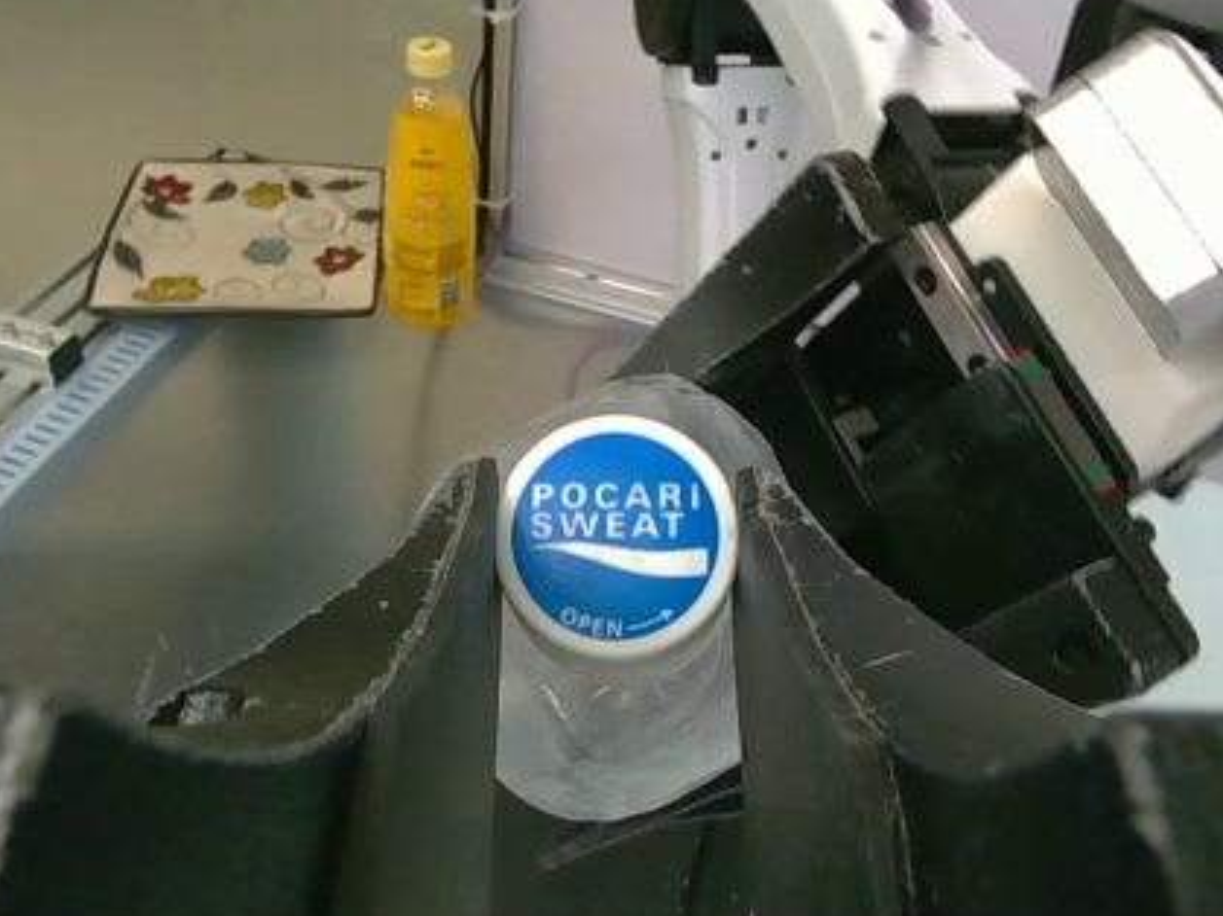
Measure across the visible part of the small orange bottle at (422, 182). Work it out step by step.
True size: about 6.2 cm
Opposite edges: (387, 182), (475, 184)
Size in pixels = sqrt((475 - 387)^2 + (184 - 182)^2) = 88 px
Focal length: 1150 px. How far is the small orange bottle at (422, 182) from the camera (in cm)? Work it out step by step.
Depth = focal length * true size / size in pixels = 1150 * 6.2 / 88 = 81.0 cm
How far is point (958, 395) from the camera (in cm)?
21.4
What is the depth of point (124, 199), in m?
0.949
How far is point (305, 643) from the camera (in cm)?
8.9
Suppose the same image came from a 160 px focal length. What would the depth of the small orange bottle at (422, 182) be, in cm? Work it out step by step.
Depth = focal length * true size / size in pixels = 160 * 6.2 / 88 = 11.3 cm
